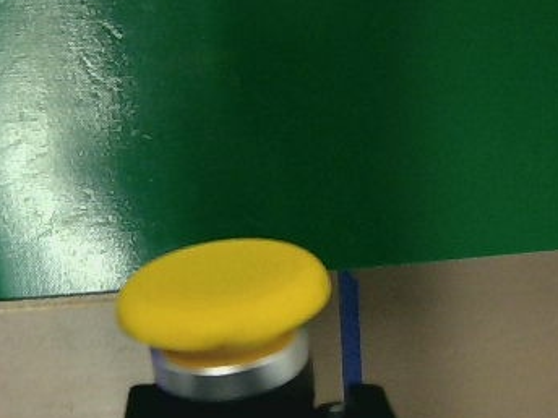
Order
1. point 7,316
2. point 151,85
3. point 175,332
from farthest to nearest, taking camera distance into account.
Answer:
point 7,316, point 151,85, point 175,332

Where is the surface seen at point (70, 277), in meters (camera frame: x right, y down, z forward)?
(-0.085, 0.028, 0.303)

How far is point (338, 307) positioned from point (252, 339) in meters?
0.251

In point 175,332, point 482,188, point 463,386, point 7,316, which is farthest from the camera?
point 463,386

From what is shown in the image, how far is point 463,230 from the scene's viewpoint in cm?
30.9

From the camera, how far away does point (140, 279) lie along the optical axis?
0.160 metres

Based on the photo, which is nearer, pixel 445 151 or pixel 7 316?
pixel 445 151

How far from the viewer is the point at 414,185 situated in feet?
0.993

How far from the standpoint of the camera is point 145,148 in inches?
11.42

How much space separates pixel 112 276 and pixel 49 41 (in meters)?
0.097

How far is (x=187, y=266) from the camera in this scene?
6.45 inches

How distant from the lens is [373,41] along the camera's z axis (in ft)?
0.935

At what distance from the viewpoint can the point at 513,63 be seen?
0.957 ft

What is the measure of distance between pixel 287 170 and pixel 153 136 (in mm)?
54

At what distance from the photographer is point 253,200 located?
29.9 cm

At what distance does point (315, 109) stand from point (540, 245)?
0.107 meters

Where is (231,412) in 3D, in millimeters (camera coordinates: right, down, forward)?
(-9, 39, 145)

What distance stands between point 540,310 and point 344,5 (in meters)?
0.207

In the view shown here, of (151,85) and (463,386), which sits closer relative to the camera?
(151,85)

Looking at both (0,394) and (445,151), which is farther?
(0,394)

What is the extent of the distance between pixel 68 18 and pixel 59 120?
39 mm

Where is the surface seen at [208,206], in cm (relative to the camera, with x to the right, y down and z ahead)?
(-2.8, -0.1, 29.9)

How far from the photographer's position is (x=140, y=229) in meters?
0.299
